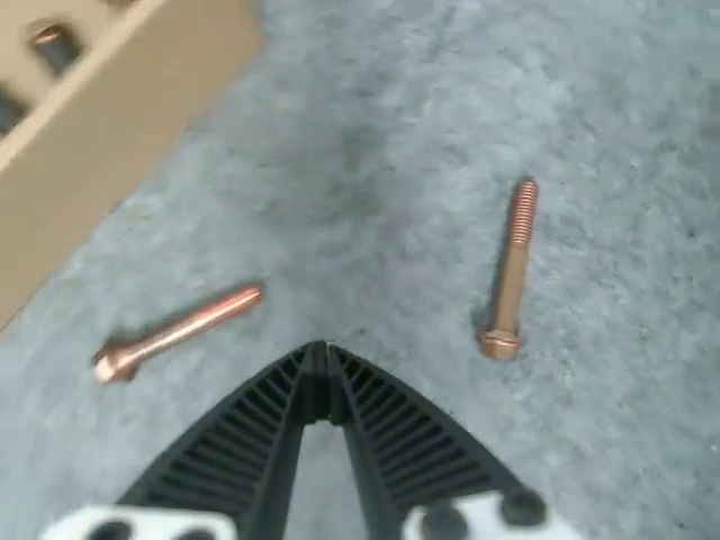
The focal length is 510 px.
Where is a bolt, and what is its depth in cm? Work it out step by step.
Location: (509, 276)
Endpoints: (497, 359), (517, 182)
Span in the image = sqrt((517 - 497)^2 + (359 - 182)^2) = 178 px
Physical span ≈ 6.1 cm
Depth = focal length * physical span / span in the image = 510 * 6.1 / 178 = 17.5 cm
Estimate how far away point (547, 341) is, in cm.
18.5
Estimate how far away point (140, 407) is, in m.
0.183
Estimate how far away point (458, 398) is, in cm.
18.6
